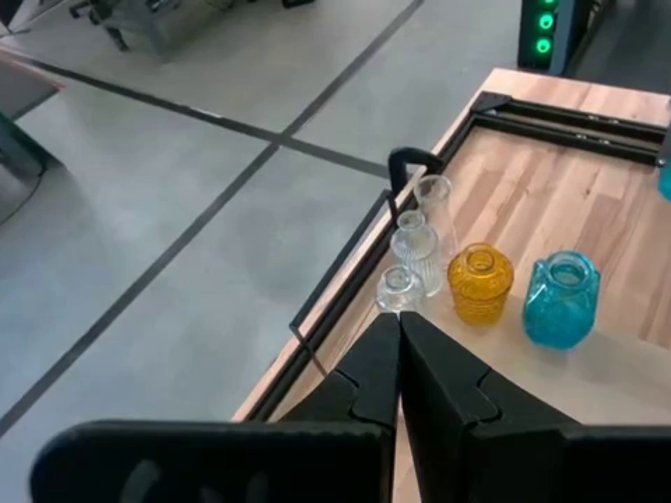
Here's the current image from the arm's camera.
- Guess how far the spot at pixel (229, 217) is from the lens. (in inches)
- Approximately 83.8 inches
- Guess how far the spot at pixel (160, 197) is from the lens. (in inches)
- Approximately 91.7 inches
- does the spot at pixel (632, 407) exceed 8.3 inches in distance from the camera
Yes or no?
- Yes
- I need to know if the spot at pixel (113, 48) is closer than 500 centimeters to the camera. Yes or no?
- Yes
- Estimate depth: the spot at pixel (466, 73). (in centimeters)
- Approximately 243.1 centimeters
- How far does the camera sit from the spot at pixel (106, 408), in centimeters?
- Approximately 164.9 centimeters
